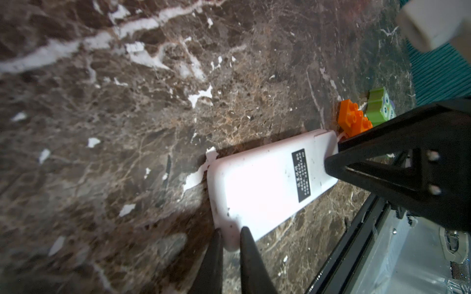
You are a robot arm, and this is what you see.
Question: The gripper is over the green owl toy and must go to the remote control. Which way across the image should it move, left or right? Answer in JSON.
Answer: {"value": "left"}

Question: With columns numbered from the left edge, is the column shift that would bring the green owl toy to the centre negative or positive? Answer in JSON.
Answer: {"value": "negative"}

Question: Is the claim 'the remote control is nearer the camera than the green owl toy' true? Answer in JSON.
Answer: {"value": "yes"}

